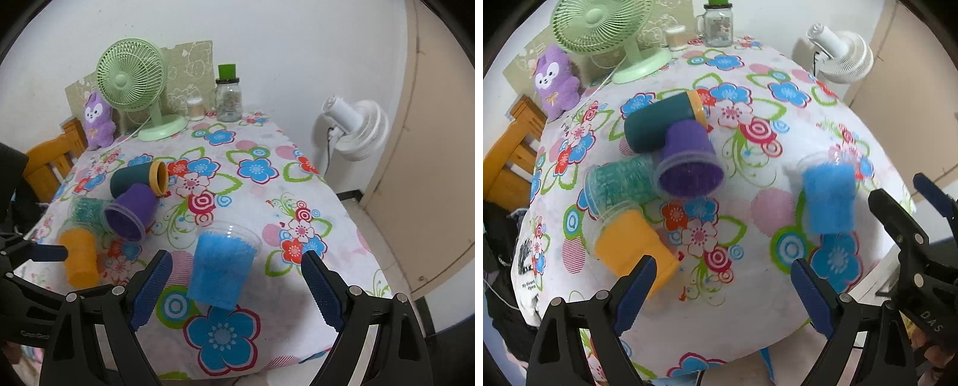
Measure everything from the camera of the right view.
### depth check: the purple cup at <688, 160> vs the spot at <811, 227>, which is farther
The spot at <811, 227>.

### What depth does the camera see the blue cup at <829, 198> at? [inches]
Around 6.3 inches.

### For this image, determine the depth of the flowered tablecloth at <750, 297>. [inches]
Around 7.1 inches.

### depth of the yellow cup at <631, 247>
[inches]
Around 5.7 inches.

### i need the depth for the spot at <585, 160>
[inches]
Around 9.9 inches.

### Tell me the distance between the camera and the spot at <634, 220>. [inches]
Around 6.1 inches.

